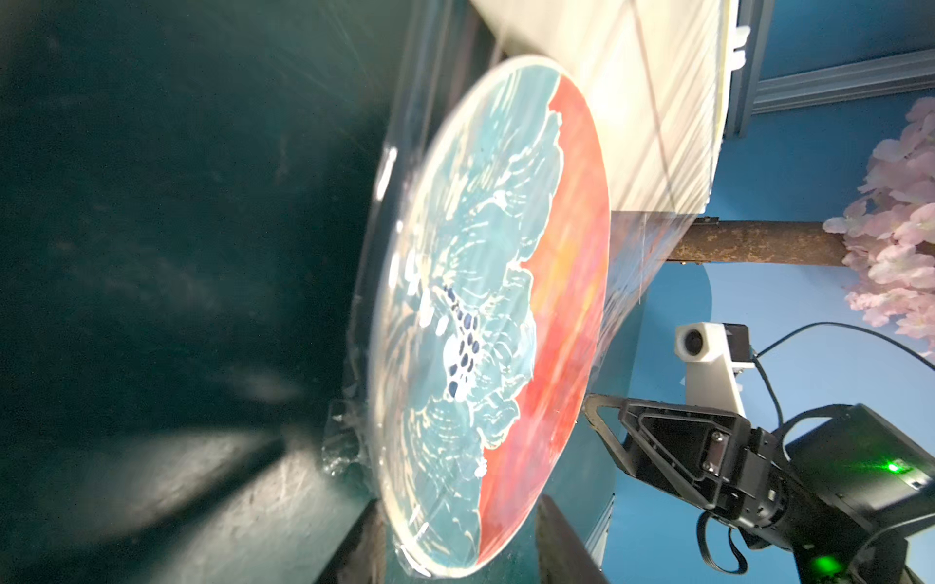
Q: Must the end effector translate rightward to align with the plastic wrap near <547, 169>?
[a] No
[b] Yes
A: [b]
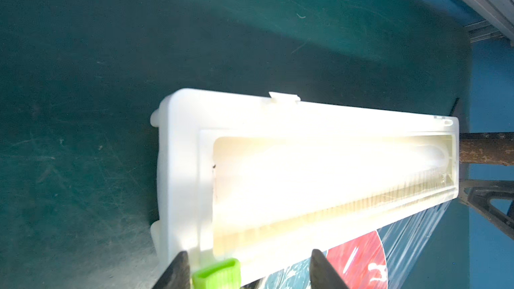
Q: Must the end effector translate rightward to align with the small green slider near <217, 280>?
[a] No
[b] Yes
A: [a]
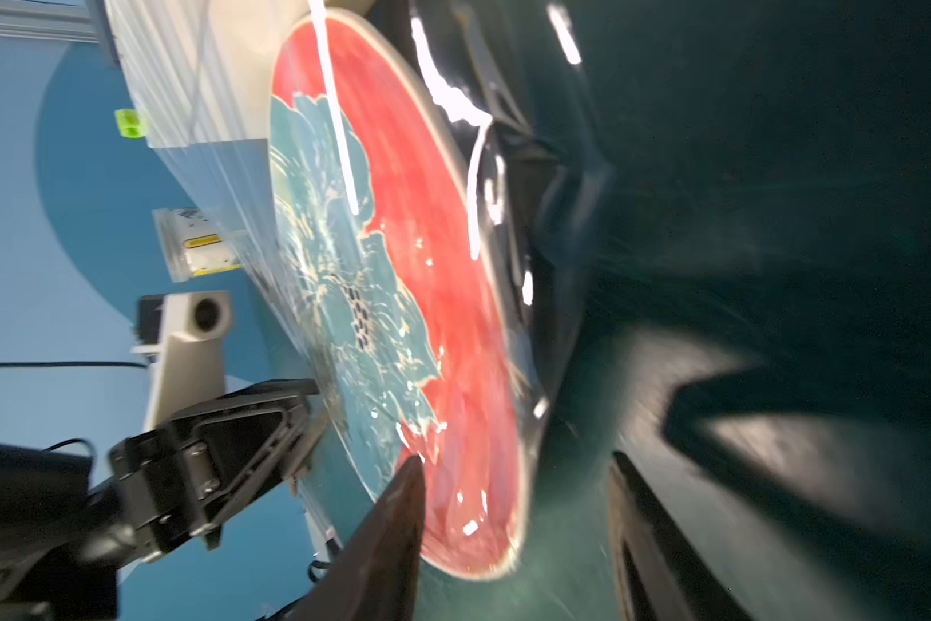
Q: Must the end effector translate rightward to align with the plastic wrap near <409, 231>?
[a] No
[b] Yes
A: [a]
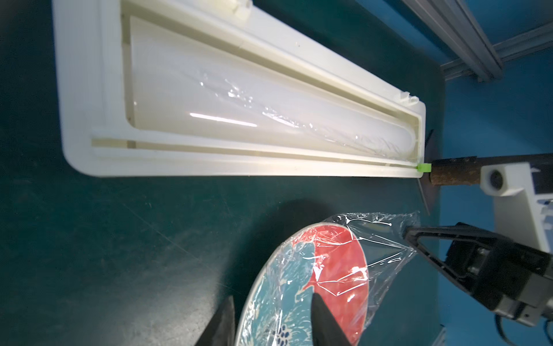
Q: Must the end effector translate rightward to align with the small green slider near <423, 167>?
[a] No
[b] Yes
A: [b]
